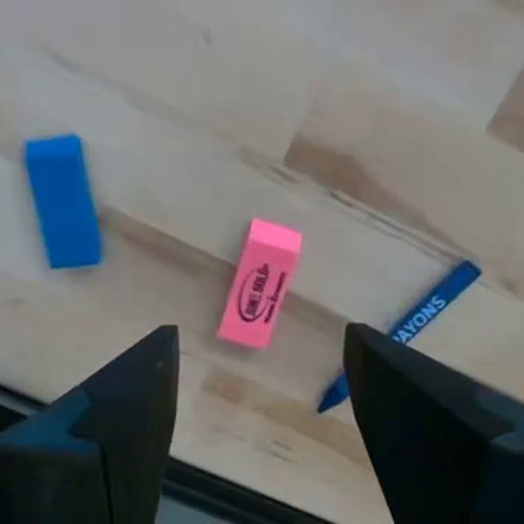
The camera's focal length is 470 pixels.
Q: Is the blue eraser near x=57, y=169 narrower than 2 inches or not? Yes or no?
A: Yes
Q: Taking the pink eraser near x=274, y=240 as the fixed target, in which direction, right or left, must the blue eraser near x=57, y=169 travel within the frame?
A: right
Q: Is the gripper opening of 2 inches too narrow to fit around the pink eraser near x=274, y=240? Yes or no?
A: No
